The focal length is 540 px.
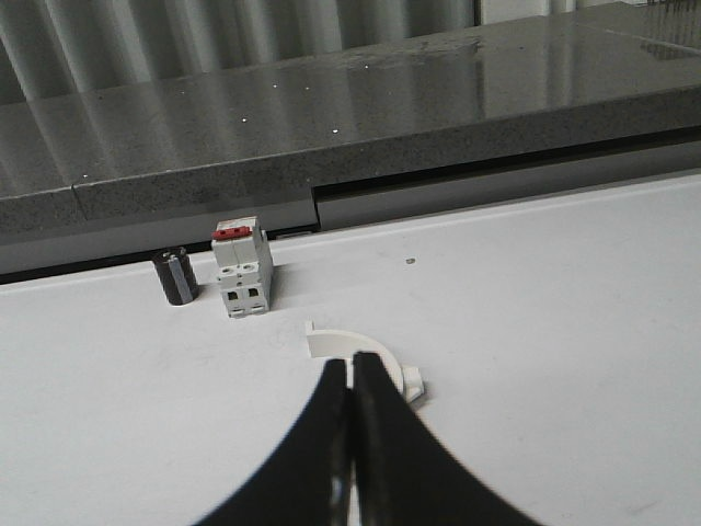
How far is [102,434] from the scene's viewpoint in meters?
0.365

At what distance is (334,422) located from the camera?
3.38 inches

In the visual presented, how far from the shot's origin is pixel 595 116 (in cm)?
53.1

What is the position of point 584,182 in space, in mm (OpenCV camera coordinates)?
(253, -72, 580)

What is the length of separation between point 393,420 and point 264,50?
103.6 cm

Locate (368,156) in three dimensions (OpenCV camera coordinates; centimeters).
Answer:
(2.1, -9.3, 53.5)

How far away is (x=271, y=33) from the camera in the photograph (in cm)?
101.2

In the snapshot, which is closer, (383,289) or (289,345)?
(289,345)

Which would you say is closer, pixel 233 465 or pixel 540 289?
pixel 233 465

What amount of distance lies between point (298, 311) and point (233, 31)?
0.764m

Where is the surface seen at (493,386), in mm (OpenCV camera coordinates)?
(94, 88, 349)

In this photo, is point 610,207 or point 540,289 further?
point 610,207

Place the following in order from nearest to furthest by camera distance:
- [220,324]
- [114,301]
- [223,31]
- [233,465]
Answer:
[233,465]
[220,324]
[114,301]
[223,31]

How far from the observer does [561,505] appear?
10.70 inches

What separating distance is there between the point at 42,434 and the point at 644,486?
14.69 inches

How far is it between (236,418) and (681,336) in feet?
0.991

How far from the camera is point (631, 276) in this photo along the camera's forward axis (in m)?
0.431

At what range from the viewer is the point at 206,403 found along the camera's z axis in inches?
14.78

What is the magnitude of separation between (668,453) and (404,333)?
0.595 feet

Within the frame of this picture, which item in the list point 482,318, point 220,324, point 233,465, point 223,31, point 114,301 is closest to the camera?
point 233,465

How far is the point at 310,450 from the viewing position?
7.8 centimetres

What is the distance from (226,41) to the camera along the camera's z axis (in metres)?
1.033

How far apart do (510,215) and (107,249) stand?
1.405 ft
